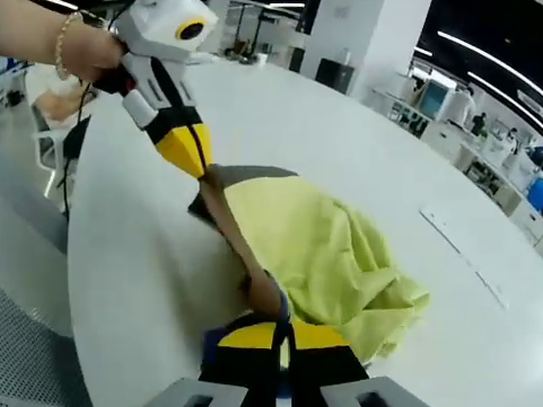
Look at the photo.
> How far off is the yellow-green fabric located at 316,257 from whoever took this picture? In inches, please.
Its depth is about 10.1 inches.
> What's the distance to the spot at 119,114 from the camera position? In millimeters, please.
It's about 494 millimeters away.
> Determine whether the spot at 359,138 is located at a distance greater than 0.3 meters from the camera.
yes
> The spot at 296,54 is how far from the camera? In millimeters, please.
The depth is 3122 millimeters.
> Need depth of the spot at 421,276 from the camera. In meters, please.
I'd estimate 0.285 meters.
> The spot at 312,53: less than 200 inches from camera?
yes
